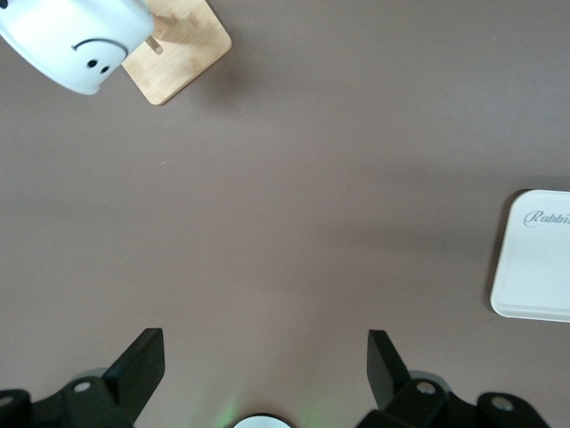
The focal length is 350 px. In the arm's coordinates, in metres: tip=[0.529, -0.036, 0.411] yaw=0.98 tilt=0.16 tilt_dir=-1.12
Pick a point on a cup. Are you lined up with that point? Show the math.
Cup: pixel (77, 40)
Where the gripper would land: (301, 198)
Error right in the picture ≈ -0.160 m
Error up in the picture ≈ 0.173 m
Picture right, in the arm's axes = (cos(yaw), sin(yaw)) = (cos(0.98), sin(0.98)) = (0.557, 0.830)
Picture up, in the arm's axes = (-sin(yaw), cos(yaw)) = (-0.830, 0.557)
Move = error right × picture right + error up × picture up = -0.160 × (0.557, 0.830) + 0.173 × (-0.830, 0.557) = (-0.233, -0.036) m
Target = tip + move = (0.529, -0.036) + (-0.233, -0.036) = (0.296, -0.072) m
Length of the move = √((-0.233)² + (-0.036)²) = 0.236 m
Lined up (within 0.02 m)? 0.236 ≥ 0.02, so no
